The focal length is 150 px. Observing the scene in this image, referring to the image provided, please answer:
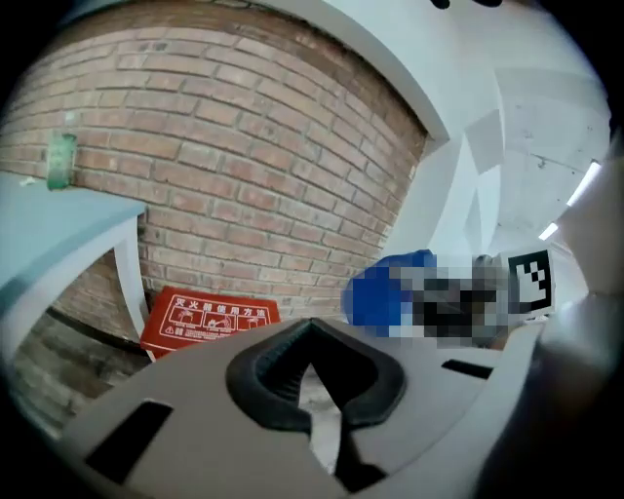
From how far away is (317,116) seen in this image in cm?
35.1

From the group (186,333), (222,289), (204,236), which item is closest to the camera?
(186,333)

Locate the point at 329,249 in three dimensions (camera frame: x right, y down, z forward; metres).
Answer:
(0.070, 0.004, 0.561)

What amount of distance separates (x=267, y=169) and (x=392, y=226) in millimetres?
605

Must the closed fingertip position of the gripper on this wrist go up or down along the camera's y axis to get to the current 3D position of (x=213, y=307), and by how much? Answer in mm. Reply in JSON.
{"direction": "down", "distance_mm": 114}

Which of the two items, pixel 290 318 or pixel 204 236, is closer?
pixel 204 236

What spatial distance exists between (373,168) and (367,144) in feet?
0.297

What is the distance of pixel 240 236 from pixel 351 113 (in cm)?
53.6

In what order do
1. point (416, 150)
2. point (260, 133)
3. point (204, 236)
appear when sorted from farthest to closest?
point (416, 150) → point (204, 236) → point (260, 133)

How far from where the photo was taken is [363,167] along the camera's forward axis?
47.6cm

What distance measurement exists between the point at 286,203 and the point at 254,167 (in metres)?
0.135

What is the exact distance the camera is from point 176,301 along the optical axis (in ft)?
1.002

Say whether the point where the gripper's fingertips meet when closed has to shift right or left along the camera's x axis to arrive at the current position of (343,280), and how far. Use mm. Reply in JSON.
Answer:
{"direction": "right", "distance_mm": 145}

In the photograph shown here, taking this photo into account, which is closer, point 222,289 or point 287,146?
point 287,146

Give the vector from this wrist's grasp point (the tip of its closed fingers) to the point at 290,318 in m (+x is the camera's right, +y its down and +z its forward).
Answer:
(-0.103, 0.269, 0.525)

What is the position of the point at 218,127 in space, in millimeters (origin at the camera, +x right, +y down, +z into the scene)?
(-232, -306, 274)

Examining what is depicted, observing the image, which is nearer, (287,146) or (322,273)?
(287,146)

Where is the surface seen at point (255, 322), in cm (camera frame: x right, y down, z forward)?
(-15.7, 21.3, 38.3)

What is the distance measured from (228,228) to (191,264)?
0.555ft

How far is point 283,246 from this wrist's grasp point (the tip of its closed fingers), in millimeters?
388

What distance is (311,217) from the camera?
1.577 feet

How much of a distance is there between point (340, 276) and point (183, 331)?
23.28 inches

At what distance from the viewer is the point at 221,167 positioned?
0.321m

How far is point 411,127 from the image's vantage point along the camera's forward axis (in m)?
0.479

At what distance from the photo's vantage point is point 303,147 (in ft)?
1.243

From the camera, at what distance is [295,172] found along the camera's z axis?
0.402 metres

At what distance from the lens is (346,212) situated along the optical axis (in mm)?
526
